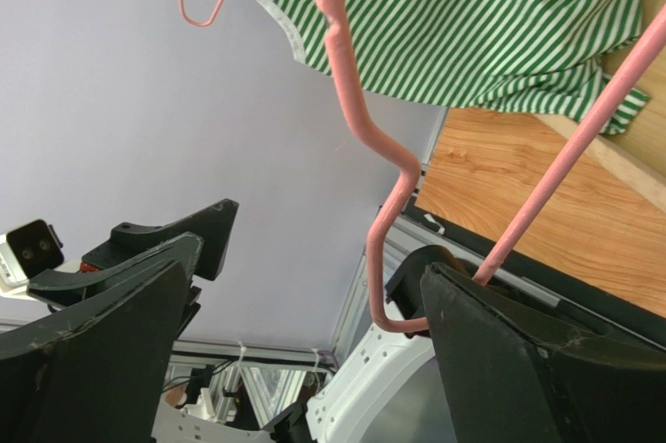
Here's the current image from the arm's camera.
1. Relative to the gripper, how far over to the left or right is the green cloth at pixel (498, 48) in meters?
Right: 0.205 m
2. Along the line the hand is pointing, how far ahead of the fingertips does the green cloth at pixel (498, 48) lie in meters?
0.349 m
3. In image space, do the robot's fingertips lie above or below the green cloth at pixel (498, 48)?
Below
